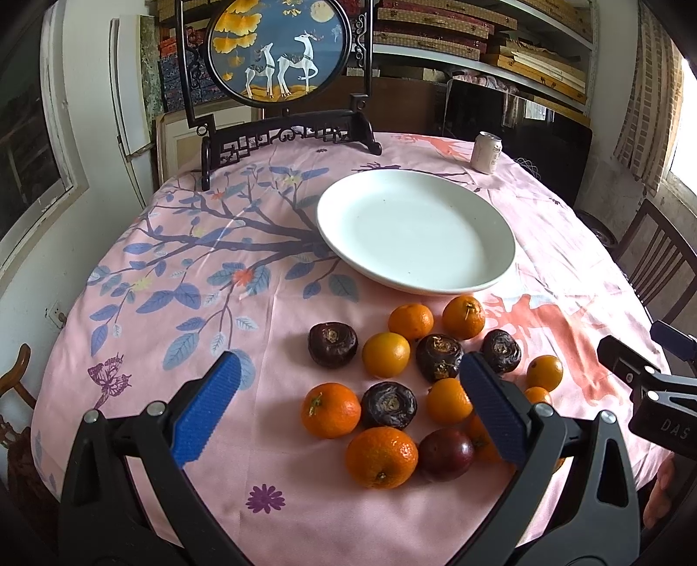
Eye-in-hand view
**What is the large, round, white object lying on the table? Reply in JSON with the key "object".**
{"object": "plate"}

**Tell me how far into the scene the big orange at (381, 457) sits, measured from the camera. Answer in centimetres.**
roughly 12.9 centimeters

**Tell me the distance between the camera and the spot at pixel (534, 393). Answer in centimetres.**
roughly 16.0 centimeters

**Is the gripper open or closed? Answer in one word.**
Open

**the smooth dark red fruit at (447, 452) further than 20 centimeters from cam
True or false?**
false

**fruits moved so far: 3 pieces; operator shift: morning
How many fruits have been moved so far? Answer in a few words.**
3 pieces

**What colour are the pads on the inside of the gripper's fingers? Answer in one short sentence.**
The pads are blue.

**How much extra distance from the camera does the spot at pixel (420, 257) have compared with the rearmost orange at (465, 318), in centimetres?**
roughly 8.7 centimeters

